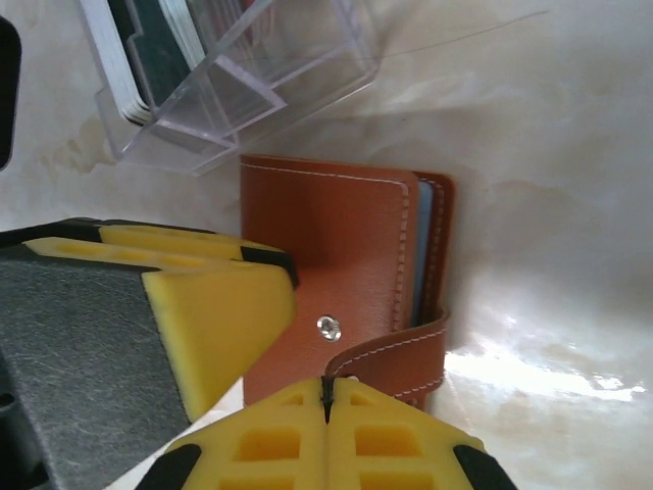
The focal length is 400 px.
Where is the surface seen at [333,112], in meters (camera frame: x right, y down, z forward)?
(0.002, -0.047, 0.137)

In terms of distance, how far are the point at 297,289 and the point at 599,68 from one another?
0.103 meters

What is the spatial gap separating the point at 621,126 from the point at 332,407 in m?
0.096

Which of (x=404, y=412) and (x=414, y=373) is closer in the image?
(x=404, y=412)

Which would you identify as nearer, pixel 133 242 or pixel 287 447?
pixel 287 447

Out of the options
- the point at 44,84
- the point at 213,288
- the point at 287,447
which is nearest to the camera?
the point at 287,447

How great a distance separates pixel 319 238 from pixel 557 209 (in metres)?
0.067

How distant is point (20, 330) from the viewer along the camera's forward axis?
8.1 centimetres

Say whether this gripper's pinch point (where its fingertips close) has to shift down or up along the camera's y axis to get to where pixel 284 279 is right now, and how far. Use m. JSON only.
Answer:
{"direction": "up", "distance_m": 0.027}

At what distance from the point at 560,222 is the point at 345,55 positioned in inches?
3.27

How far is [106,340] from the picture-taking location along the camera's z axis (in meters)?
0.083

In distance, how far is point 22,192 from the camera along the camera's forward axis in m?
0.271

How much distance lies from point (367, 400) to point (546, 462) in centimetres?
8.4

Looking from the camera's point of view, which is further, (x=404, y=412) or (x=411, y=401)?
(x=411, y=401)

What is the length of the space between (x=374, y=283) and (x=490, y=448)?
72 mm

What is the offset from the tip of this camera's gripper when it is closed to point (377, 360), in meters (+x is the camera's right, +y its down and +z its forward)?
(0.013, -0.006, 0.012)

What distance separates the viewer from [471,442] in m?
0.063

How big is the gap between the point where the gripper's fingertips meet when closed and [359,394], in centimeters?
1.5

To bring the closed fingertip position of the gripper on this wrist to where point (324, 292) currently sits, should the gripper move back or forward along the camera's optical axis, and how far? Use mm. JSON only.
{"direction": "forward", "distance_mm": 35}

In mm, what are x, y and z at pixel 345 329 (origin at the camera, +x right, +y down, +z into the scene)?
(6, 25, 126)

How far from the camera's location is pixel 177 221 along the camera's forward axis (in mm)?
192

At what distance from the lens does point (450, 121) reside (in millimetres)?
118

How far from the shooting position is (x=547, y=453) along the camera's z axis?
0.405 feet

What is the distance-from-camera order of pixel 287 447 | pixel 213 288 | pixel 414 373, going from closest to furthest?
1. pixel 287 447
2. pixel 213 288
3. pixel 414 373

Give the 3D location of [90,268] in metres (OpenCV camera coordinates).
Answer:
(-0.048, 0.004, 0.081)

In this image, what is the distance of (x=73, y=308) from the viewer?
81 mm

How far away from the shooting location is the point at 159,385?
0.086 m
